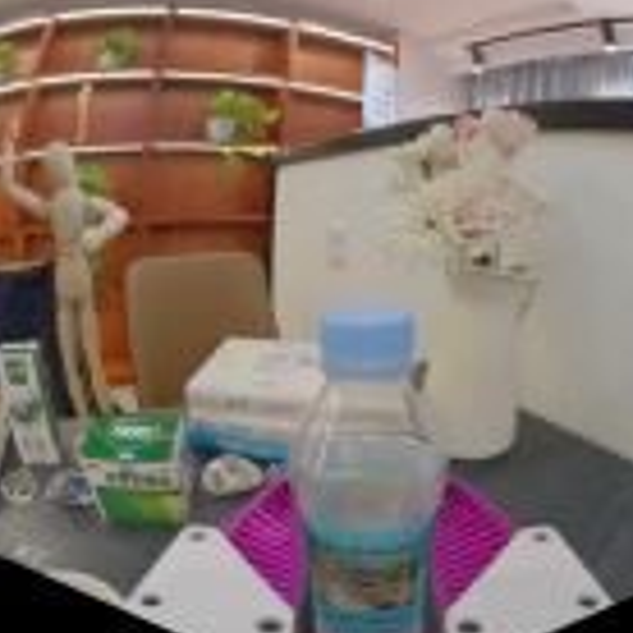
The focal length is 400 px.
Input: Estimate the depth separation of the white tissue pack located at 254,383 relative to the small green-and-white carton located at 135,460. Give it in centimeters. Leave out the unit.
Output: 13.6
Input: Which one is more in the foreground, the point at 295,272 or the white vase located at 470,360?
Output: white vase located at 470,360
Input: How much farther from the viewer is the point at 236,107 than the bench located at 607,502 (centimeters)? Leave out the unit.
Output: 166.9
